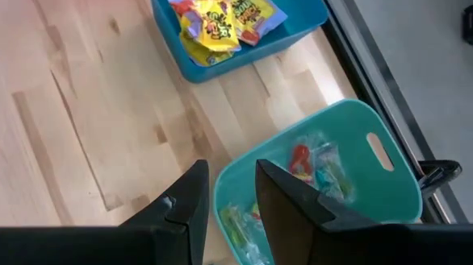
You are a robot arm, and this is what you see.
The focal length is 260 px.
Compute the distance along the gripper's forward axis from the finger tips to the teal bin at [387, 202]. 5.9 inches.
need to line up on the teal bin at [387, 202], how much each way 7.3 inches right / 4.9 inches down.
